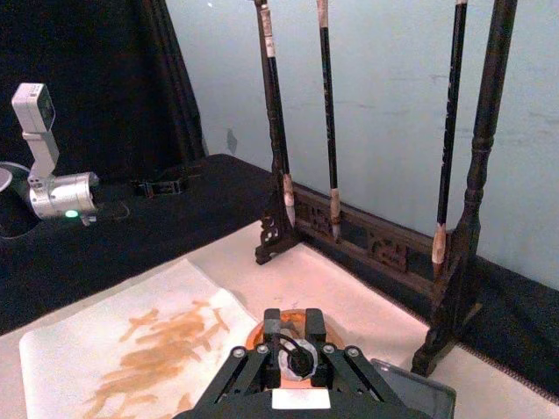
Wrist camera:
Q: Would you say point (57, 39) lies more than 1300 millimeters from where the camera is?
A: no
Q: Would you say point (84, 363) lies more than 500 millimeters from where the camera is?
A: no
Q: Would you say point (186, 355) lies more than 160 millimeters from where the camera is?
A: yes
